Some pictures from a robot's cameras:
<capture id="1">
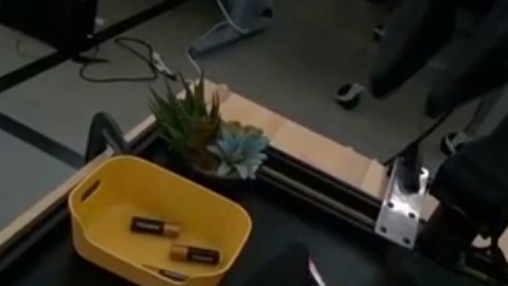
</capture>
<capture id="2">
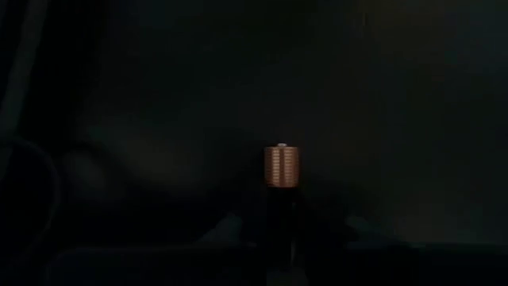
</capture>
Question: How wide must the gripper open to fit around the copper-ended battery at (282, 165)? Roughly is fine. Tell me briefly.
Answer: To fit around the copper-ended battery at (282, 165), the fingers should spread 13 millimeters.

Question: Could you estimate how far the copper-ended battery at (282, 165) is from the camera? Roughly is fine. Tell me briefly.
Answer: From the viewpoint of this photo, the copper-ended battery at (282, 165) is 96 millimeters away.

